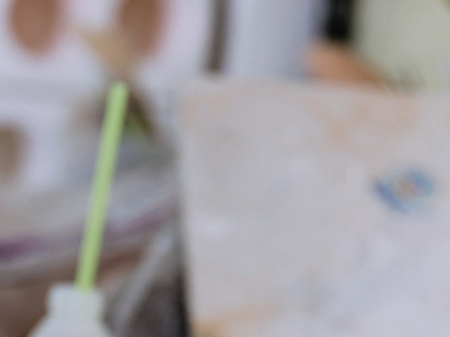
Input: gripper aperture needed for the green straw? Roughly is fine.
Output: 8 mm
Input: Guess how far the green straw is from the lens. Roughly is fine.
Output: 873 mm
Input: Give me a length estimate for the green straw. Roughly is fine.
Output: 103 mm
